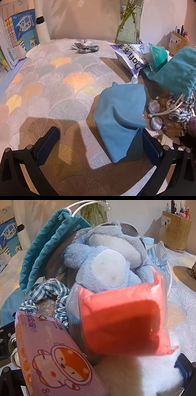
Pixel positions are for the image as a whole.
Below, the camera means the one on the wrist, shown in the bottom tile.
The photo places the pen holder at (x=174, y=231) at a depth of 20.3 cm.
The blue plush toy at (x=110, y=262) and point (x=125, y=306) sit about 4.7 cm from each other.
The estimated depth of the blue plush toy at (x=110, y=262) from the camera is 9.1 cm.
In this image, the depth of point (x=47, y=283) is roughly 9.6 cm.
